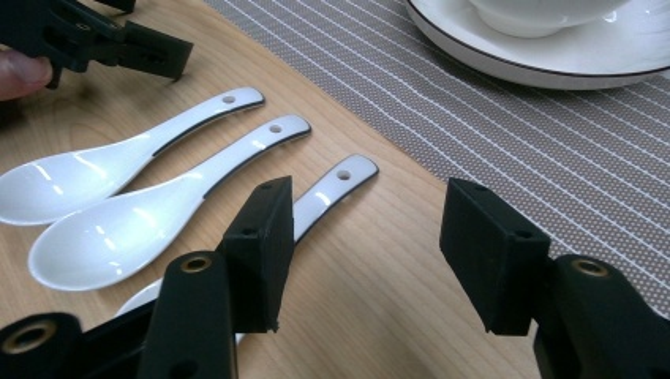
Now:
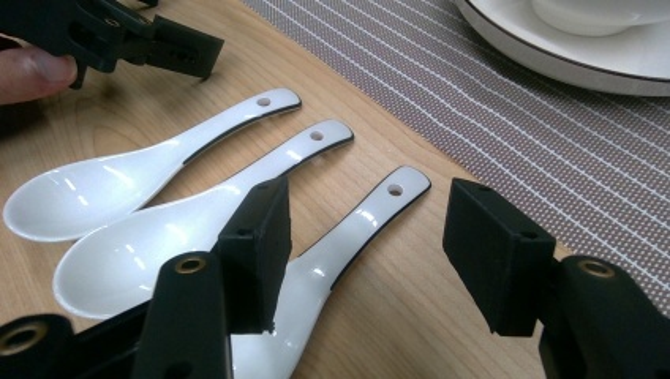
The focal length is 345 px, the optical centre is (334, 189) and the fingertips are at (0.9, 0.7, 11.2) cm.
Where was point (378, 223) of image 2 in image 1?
[327, 204]
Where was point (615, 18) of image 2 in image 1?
[547, 21]
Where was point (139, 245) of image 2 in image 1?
[110, 228]
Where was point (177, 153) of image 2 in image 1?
[148, 146]
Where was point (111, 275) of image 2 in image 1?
[83, 254]
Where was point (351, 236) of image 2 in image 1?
[302, 215]
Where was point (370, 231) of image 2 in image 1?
[320, 211]
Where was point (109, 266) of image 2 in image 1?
[81, 246]
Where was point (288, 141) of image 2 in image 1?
[249, 133]
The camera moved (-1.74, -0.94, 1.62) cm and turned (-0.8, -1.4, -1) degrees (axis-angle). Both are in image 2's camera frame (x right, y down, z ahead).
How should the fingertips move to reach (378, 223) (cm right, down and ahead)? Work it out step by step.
Match in image 1: (327, 204)
Lens distortion: small
Corrected for the turn = (327, 204) rotated by (0.8, 1.4, 1) degrees = (335, 199)
Shift in x = 335 - 378 = -43 px
Pixels from centre = 335 - 334 = 1 px
Depth = (focal length * move right - pixels from centre * move ahead) / shift = (345 * (-1.74) - 1 * 1.62) / (-43) = (-600.3 - 1.62) / (-43) = -601.92 / (-43) = 14.0 cm
Right of the camera = (x - centre x) * depth / focal length = (378 - 334) * 14.0 / 345 = 1.8 cm
Down from the camera = (y - centre y) * depth / focal length = (223 - 189) * 14.0 / 345 = 1.4 cm
Offset = (right, down, depth) - fingertips = (1.8, 1.4, 14.0) - (0.9, 0.7, 11.2) = (0.9, 0.7, 2.8) cm
Is that point where the fingertips would close? no
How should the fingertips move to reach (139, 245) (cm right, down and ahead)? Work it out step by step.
Match in image 1: (110, 228)
Lens distortion: small
Corrected for the turn = (110, 228) rotated by (0.8, 1.4, 1) degrees = (122, 219)
Shift in y = 219 - 245 = -26 px
Pixels from centre = 219 - 189 = 30 px
Depth = (focal length * move down - pixels from centre * move ahead) / shift = (345 * (-0.94) - 30 * 1.62) / (-26) = (-324.3 - 48.6) / (-26) = -372.9 / (-26) = 14.3 cm
Right of the camera = (x - centre x) * depth / focal length = (139 - 334) * 14.3 / 345 = -8.1 cm
Down from the camera = (y - centre y) * depth / focal length = (245 - 189) * 14.3 / 345 = 2.3 cm
Offset = (right, down, depth) - fingertips = (-8.1, 2.3, 14.3) - (0.9, 0.7, 11.2) = (-9.0, 1.6, 3.1) cm
Is that point where the fingertips would close? no
